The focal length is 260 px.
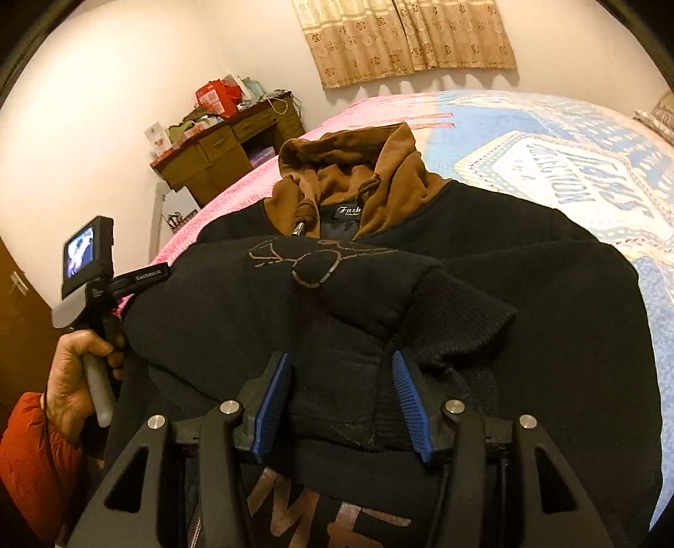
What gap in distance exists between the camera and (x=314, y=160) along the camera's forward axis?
317 mm

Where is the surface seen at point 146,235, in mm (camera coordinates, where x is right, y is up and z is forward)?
(-1284, 360, 1349)

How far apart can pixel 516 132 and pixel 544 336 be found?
1.309ft

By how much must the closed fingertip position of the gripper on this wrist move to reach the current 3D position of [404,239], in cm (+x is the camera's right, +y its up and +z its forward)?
(4.3, 7.0, 3.8)

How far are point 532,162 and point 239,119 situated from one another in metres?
1.690

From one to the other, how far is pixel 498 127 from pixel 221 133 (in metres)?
1.475

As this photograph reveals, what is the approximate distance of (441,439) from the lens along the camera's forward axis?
0.061 m

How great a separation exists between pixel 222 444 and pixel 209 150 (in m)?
1.571

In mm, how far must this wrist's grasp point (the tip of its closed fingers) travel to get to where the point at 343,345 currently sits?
17

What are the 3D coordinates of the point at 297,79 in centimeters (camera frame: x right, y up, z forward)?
(-32.9, 167.8, 153.6)

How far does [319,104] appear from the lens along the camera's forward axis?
5.502ft

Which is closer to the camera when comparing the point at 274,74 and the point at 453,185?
the point at 453,185

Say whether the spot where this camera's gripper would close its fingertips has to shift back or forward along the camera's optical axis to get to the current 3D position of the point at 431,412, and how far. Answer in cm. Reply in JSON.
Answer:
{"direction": "back", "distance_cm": 5.9}

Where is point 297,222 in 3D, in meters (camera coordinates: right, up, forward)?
(-0.040, 0.064, 0.239)

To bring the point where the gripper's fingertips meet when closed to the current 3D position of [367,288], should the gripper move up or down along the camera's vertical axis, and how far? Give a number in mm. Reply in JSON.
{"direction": "up", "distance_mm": 37}

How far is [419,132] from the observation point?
15.57 inches

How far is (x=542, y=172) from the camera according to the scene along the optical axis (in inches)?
8.02

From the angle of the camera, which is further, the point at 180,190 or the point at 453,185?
the point at 180,190

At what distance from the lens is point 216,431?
60 mm

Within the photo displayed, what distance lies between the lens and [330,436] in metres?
0.098

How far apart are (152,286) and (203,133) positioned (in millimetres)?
1369

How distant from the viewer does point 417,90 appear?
4.374ft

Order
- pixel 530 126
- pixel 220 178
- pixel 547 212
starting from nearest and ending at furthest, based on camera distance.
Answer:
pixel 547 212 < pixel 530 126 < pixel 220 178

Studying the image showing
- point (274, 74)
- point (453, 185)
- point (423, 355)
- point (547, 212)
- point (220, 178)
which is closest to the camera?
point (423, 355)

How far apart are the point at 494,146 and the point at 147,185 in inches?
73.77

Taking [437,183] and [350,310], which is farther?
[437,183]

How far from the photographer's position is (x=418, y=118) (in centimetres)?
47.5
